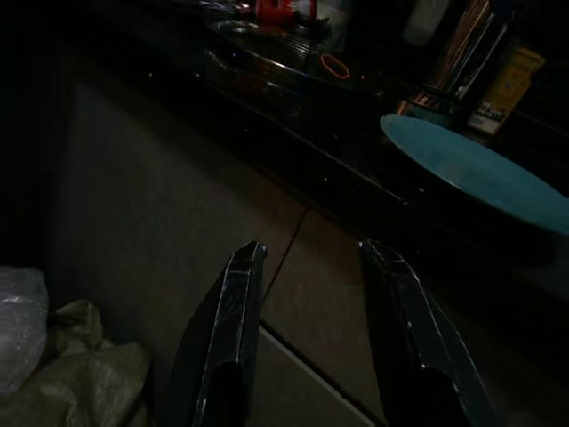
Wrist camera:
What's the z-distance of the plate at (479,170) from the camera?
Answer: 36.9 centimeters
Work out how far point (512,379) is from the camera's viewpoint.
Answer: 29.2 centimeters
